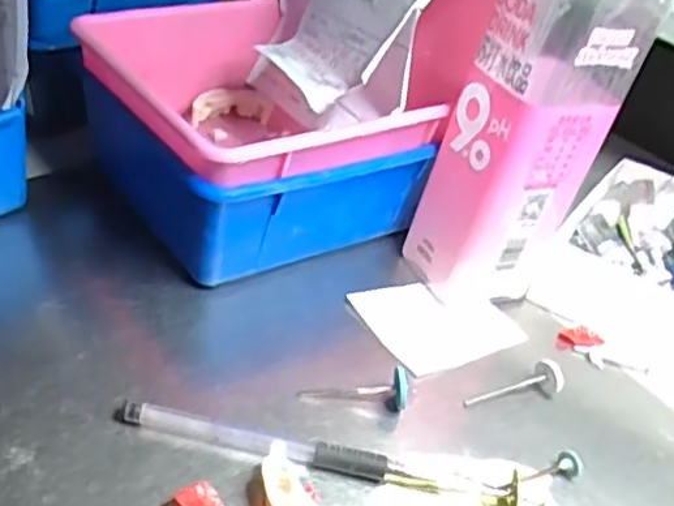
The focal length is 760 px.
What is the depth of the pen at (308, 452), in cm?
31.5
